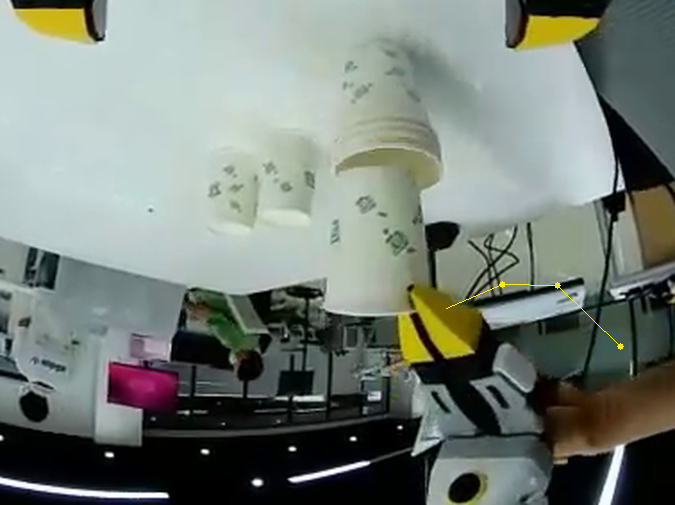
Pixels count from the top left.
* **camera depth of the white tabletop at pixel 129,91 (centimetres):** 29.1
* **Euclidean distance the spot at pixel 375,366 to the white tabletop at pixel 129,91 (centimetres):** 545.9
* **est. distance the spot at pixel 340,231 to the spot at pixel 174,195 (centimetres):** 39.0
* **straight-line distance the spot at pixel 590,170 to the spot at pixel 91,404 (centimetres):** 545.4
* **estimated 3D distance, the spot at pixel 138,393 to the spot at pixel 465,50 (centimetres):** 318.6
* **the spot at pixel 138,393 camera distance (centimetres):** 260.0
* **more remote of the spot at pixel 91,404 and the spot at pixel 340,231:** spot at pixel 91,404
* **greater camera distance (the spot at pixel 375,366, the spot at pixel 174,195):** spot at pixel 375,366
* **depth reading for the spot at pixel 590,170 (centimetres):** 42.8
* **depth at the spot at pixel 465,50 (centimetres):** 25.4
